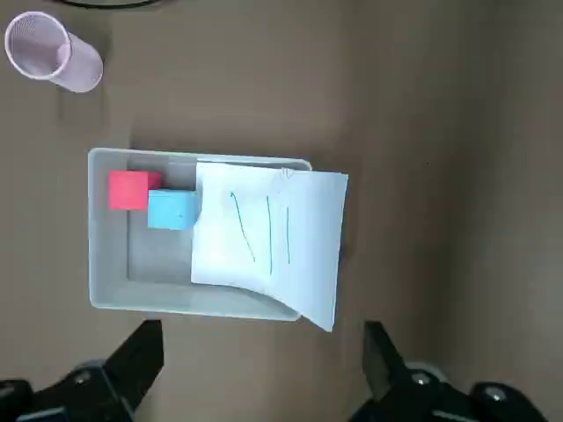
Starting from the middle of the photo, should the arm slide left or right to avoid the blue block at (172, 208)?
(A) right (B) left

A

To come at the blue block at (172, 208) from its side facing the gripper, should you approach it from its left or right, in the camera's view?
(A) left (B) right

B

